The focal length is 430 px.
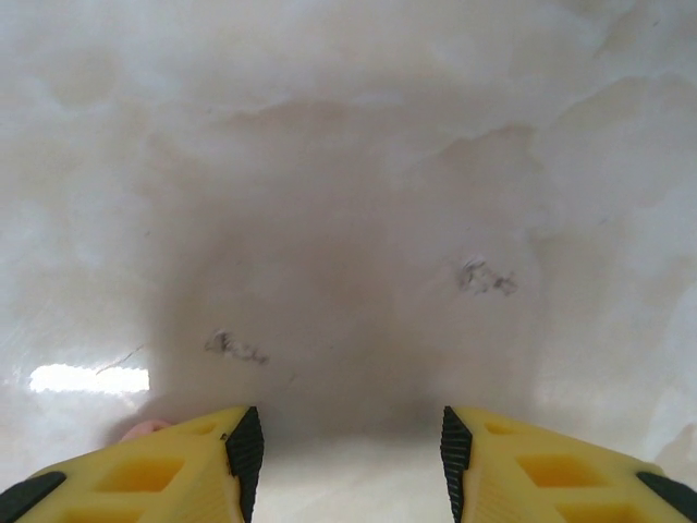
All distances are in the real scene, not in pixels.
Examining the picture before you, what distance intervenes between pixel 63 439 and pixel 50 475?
29 millimetres

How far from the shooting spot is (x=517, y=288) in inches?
3.62

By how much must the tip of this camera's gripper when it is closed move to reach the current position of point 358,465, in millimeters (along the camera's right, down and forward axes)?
(2, 11, 5)

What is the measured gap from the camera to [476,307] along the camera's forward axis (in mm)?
92

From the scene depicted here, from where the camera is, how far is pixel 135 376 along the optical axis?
0.087 meters

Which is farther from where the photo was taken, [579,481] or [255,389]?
[255,389]

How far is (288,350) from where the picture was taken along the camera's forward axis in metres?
0.089

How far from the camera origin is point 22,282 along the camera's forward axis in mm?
79

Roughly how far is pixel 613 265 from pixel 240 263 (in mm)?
80

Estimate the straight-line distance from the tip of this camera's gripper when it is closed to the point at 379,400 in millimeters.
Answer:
8

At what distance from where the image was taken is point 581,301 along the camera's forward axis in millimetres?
95

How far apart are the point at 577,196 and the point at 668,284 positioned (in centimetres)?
3.2

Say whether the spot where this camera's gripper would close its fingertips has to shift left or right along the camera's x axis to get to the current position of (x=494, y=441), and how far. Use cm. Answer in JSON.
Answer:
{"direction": "right", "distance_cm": 2.4}

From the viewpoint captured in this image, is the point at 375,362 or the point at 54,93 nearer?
the point at 54,93

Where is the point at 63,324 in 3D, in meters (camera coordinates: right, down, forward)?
(-0.055, 0.011, 0.082)

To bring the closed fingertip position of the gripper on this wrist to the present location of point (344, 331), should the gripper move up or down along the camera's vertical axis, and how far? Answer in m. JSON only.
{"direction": "up", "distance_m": 0.022}

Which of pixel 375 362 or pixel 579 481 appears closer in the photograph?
pixel 579 481

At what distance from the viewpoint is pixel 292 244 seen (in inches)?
3.30

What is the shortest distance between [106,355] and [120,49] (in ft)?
0.187

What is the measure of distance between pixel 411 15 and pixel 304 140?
2.9 centimetres

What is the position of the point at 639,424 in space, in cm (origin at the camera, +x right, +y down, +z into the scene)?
(7.2, 3.9, 10.5)

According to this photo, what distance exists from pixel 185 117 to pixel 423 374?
7.0 cm

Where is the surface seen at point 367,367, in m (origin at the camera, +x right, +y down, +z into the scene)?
(0.004, 0.022, 0.092)

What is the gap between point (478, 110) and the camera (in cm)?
8.2

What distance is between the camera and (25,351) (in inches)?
3.25
